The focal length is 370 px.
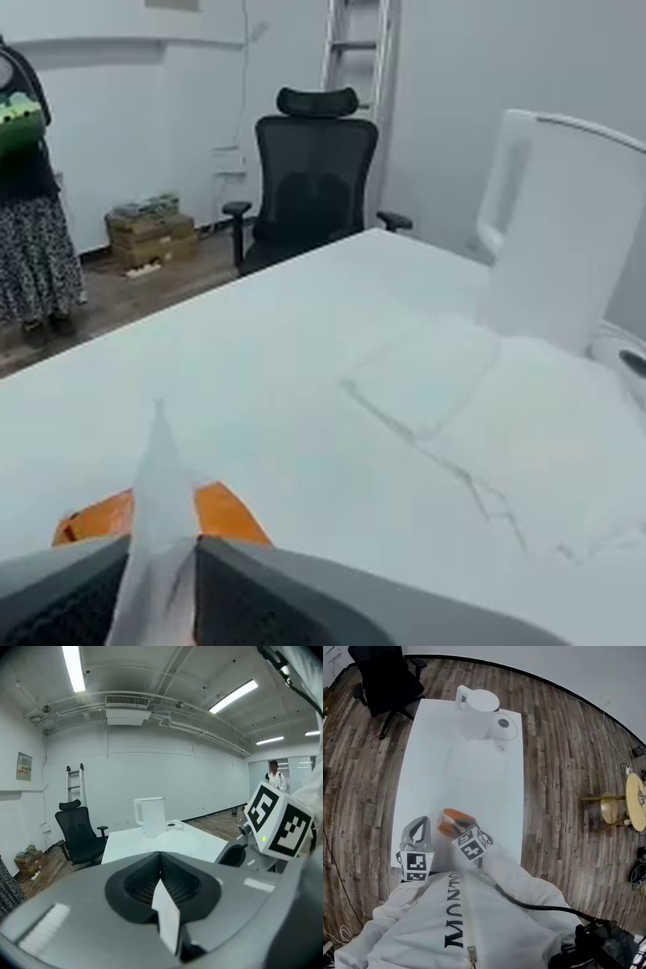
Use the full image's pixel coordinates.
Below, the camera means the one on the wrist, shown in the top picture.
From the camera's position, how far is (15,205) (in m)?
0.952

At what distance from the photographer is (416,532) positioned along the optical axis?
0.698 feet

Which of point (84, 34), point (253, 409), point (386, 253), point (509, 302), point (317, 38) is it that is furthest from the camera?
point (317, 38)

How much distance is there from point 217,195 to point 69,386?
2.678 m

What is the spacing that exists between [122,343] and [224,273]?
1.945 metres

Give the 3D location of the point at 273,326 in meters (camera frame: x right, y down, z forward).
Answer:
(-0.049, 0.003, 0.373)

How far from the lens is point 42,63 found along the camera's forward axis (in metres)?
1.383

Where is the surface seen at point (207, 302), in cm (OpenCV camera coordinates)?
(-12.5, -2.5, 39.5)

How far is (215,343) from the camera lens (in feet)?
1.094

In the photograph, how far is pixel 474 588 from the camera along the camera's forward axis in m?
0.188

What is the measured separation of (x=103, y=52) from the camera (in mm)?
1622

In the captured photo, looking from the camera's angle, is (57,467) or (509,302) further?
(509,302)

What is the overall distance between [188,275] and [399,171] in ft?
4.560

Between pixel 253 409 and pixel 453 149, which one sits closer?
pixel 253 409

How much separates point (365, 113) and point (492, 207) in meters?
1.861

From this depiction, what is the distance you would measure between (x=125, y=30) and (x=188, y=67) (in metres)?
0.491

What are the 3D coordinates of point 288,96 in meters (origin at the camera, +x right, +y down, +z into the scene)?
(-0.091, -0.957, 1.476)

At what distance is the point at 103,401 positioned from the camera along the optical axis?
0.806 ft

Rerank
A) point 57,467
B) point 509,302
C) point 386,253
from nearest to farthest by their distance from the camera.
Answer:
point 57,467 → point 509,302 → point 386,253

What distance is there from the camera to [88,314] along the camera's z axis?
1.617 m

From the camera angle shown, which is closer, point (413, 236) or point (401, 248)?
point (401, 248)

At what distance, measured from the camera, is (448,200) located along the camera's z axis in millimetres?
2115

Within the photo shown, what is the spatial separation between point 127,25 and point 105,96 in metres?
0.442
